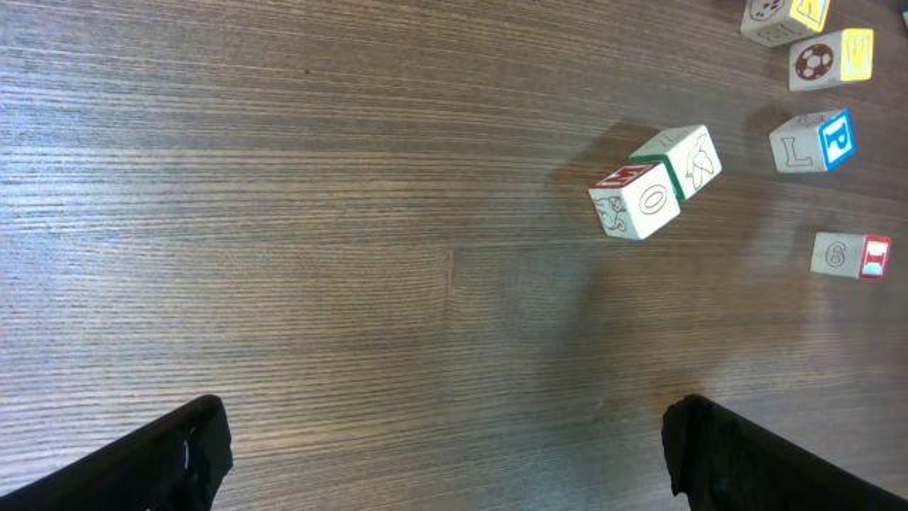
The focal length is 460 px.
Relative to where the hand is now, is the top cube at pixel [781, 22] left or right? I'm going with right.
how much further forward from fingertips to the top cube at pixel [781, 22] Roughly 0.224 m ahead of the tips.
Up or down, going by the wrist camera, to point the end effector at the top cube at pixel [781, 22]? Up.
